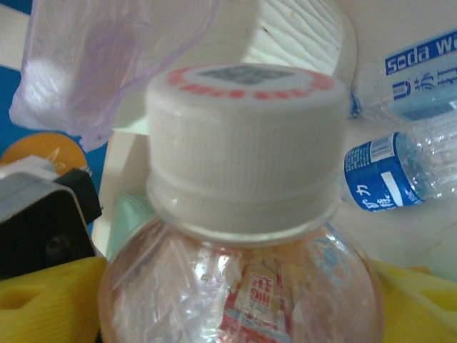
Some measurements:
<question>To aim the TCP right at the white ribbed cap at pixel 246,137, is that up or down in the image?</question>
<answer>up</answer>
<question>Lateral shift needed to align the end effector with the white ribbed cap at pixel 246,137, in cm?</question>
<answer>0.3 right</answer>
